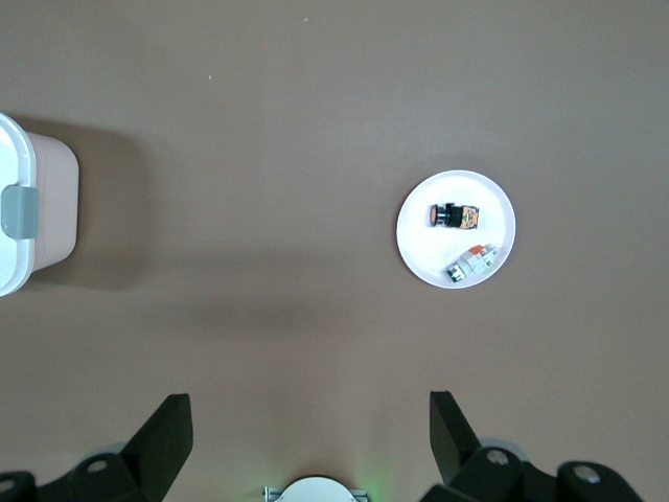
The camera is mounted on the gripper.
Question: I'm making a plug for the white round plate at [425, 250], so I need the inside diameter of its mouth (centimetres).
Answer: 17.3

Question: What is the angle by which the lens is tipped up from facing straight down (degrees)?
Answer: 9

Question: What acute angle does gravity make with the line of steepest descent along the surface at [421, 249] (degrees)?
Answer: 87

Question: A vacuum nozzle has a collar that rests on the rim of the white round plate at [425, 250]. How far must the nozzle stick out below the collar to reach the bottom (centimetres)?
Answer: 1.2

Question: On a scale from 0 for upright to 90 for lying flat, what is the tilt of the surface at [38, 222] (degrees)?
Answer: 19

